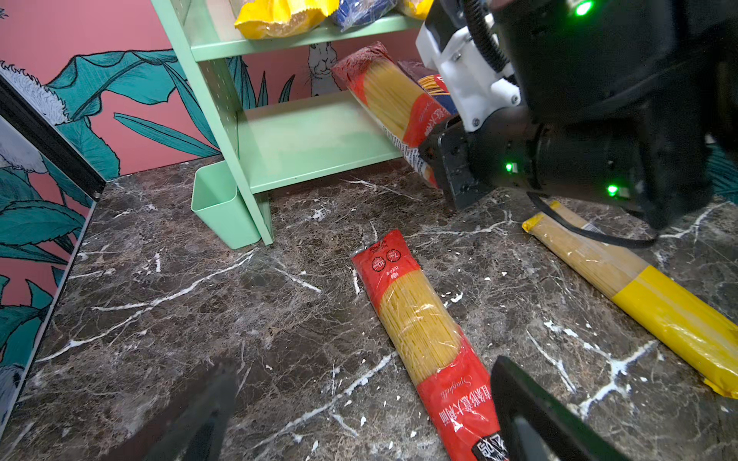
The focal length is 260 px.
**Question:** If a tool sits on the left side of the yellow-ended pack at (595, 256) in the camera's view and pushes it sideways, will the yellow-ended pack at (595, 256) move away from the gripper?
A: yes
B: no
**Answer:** A

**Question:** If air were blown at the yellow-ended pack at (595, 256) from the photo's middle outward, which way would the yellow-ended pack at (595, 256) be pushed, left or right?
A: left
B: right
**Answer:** B

